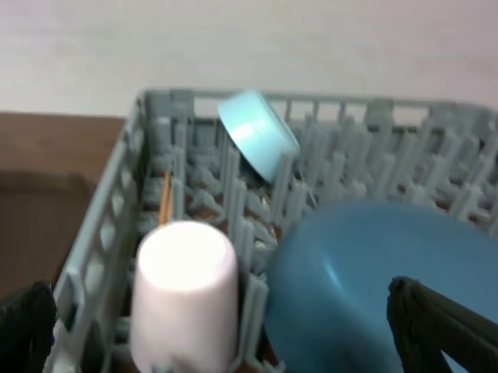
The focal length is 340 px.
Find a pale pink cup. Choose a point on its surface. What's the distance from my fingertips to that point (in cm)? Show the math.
Where the fingertips would meet: at (213, 308), depth ≈ 9.5 cm
Pale pink cup: at (183, 335), depth ≈ 18.2 cm
Forward = object depth - fingertip depth = 18.2 - 9.5 = 8.7 cm
Right of the fingertips ≈ -1.6 cm
Down from the fingertips ≈ 4.7 cm
Distance = sqrt(forward^2 + right^2 + down^2) = sqrt(8.7^2 + (-1.6)^2 + 4.7^2) = 10.0 cm
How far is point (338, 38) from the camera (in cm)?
54.5
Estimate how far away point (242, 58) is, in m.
0.56
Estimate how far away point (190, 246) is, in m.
0.20
